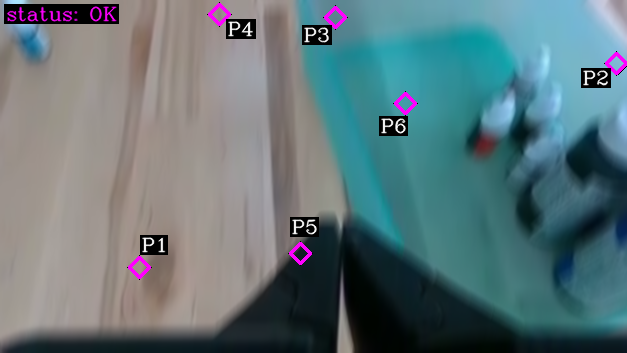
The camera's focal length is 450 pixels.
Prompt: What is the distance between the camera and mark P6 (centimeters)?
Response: 32.7 centimetres

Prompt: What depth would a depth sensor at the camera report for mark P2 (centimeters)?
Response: 27.9 centimetres

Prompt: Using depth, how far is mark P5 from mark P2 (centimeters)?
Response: 28.3 centimetres

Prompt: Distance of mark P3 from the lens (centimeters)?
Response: 33.4 centimetres

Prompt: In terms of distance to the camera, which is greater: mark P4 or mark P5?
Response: Mark P4

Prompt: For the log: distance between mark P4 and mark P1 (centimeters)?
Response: 21.4 centimetres

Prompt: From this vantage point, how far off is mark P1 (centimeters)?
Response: 25.0 centimetres

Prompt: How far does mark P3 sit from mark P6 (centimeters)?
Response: 8.3 centimetres

